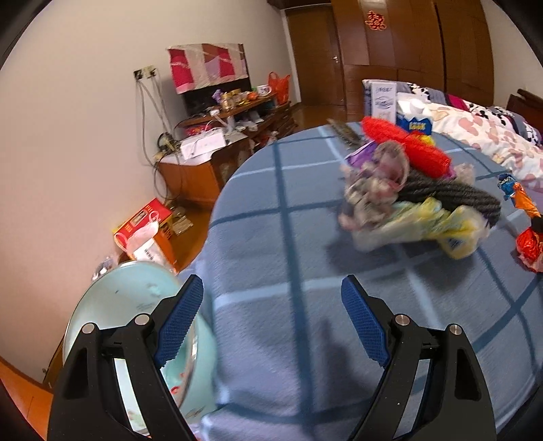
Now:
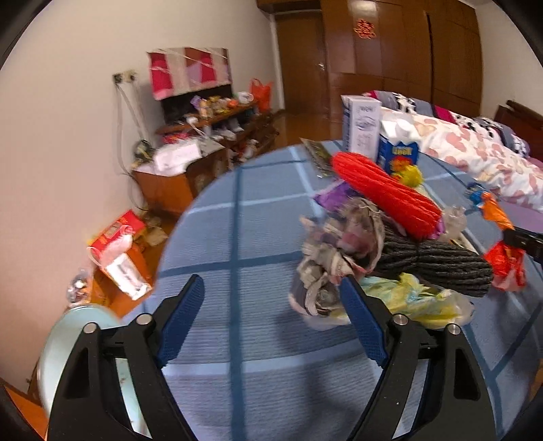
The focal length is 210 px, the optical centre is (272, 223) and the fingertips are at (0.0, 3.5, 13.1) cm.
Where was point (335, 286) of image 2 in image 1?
[376, 202]
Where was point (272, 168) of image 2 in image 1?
[304, 143]
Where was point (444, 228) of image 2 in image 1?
[455, 175]
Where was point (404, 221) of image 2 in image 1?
[422, 166]
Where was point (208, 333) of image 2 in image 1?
[267, 260]
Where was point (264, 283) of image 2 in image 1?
[312, 221]
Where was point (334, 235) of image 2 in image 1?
[370, 171]
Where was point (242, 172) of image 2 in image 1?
[278, 146]
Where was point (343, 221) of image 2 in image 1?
[376, 162]
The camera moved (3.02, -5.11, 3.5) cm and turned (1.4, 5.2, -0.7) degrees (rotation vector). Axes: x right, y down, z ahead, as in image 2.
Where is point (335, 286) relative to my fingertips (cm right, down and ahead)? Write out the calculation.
In image 1: (376, 202)
Lens distortion: small
With the camera's turn undone = (376, 202) rotated by (-1.4, -5.2, 0.7) degrees = (353, 209)
Shift in y = 209 - 286 = -77 px
Pixels from centre = 209 - 223 = -14 px
Depth = (focal length × move down - pixels from centre × move ahead) / shift = (210 × (-5.11) - (-14) × 3.5) / (-77) = (-1073.1 - (-49)) / (-77) = -1024.1 / (-77) = 13.3 cm
Right of the camera ≈ 4.2 cm
Down from the camera ≈ 4.2 cm
From the fingertips = (right, down, depth) - fingertips = (4.2, 4.2, 13.3) - (0.0, 3.5, 13.1) = (4.2, 0.7, 0.2) cm
Between the fingers? maybe
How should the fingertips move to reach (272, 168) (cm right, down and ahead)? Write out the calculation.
In image 1: (304, 143)
Lens distortion: too large to triangulate
Depth ≈ 36.0 cm
Right of the camera = (x - centre x) × depth / focal length = (272 - 272) × 36.0 / 210 = 0.0 cm
Down from the camera = (y - centre y) × depth / focal length = (168 - 223) × 36.0 / 210 = -9.4 cm
From the fingertips = (right, down, depth) - fingertips = (0.0, -9.4, 36.0) - (0.0, 3.5, 13.1) = (0.0, -12.9, 22.9) cm
Between the fingers? no
